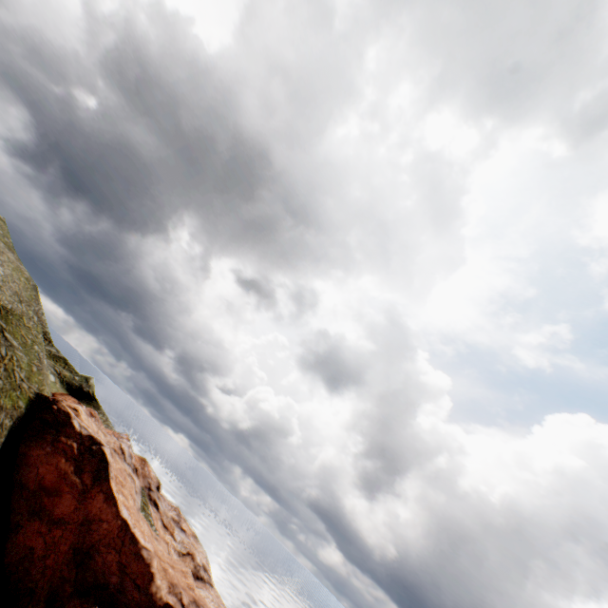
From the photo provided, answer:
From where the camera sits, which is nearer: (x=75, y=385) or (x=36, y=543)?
(x=36, y=543)

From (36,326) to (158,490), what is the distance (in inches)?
1178

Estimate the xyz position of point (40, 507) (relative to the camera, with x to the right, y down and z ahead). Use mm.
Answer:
(-24037, 18580, 27719)

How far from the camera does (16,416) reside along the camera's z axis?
29.9m

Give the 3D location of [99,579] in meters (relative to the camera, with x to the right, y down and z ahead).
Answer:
(-18.64, 25.12, 27.67)

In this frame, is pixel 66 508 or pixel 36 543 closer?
pixel 36 543

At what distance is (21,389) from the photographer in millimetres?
31312

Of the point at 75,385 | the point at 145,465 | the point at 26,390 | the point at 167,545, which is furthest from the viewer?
the point at 75,385

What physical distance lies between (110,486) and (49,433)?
848 centimetres

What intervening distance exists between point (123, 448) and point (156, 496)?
10.7 metres

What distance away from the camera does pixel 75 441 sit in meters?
31.9

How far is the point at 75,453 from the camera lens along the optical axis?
1232 inches

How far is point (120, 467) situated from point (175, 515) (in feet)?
52.5

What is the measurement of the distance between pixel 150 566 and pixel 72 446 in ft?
47.7

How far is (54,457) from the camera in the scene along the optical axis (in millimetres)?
29984

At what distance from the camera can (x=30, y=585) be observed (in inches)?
944

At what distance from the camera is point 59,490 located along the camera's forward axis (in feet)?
94.6

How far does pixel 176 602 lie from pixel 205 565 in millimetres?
17429

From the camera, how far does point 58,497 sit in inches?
1123

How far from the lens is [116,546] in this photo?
2917 cm

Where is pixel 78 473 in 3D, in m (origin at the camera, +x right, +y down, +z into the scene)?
(-22.58, 16.97, 30.42)

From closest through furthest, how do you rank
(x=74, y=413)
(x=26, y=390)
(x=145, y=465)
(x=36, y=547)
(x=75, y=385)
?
(x=36, y=547) < (x=26, y=390) < (x=74, y=413) < (x=145, y=465) < (x=75, y=385)

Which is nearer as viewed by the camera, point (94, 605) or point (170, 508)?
point (94, 605)
